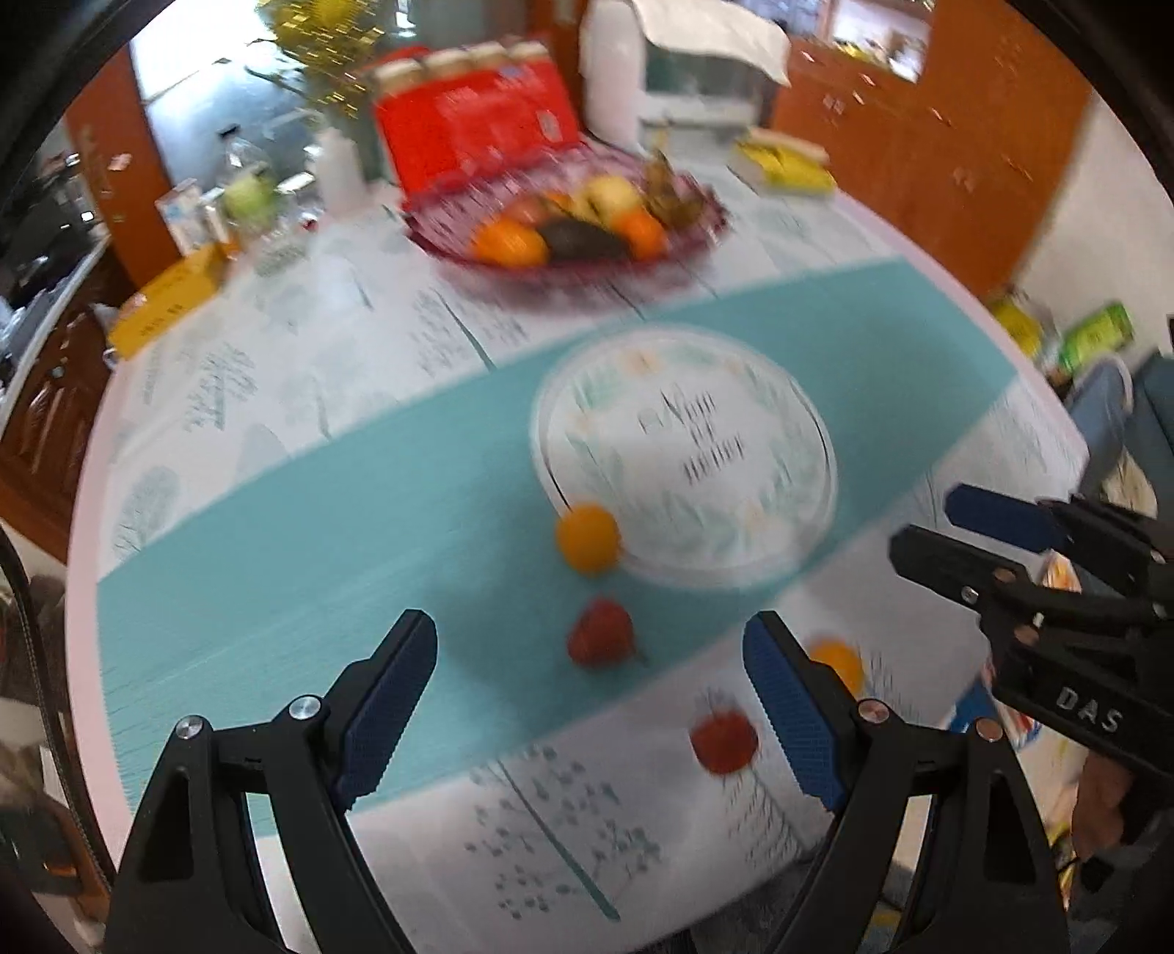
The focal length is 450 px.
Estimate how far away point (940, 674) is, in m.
0.203
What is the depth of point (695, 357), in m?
0.318
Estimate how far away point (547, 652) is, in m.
0.217
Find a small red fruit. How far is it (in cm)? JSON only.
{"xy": [723, 740], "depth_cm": 17.0}
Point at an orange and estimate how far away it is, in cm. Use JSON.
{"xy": [588, 531], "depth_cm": 22.0}
